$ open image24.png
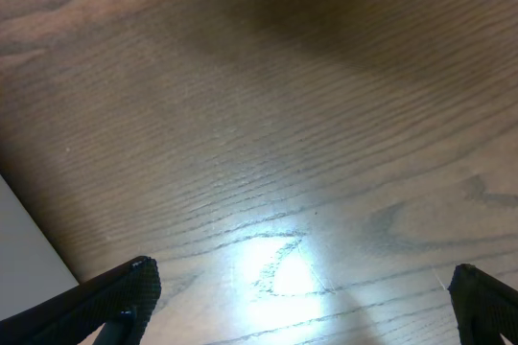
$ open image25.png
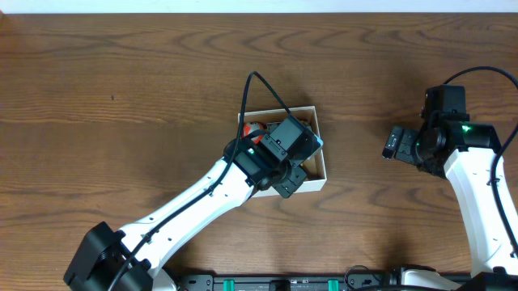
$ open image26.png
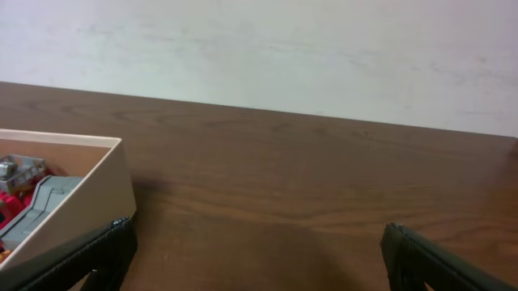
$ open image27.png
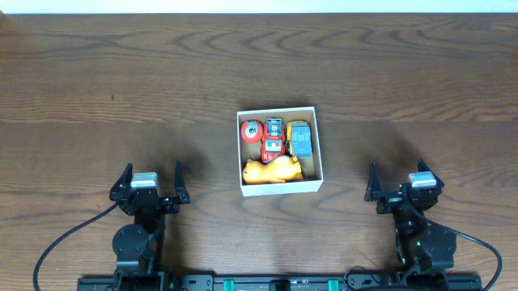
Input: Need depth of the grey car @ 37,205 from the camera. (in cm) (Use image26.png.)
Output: about 22.4 centimetres
